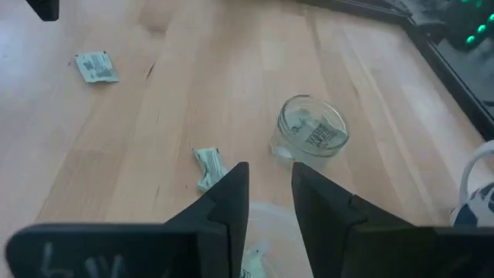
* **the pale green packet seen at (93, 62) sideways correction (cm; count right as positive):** -19.3
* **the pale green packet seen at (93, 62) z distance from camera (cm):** 29.5
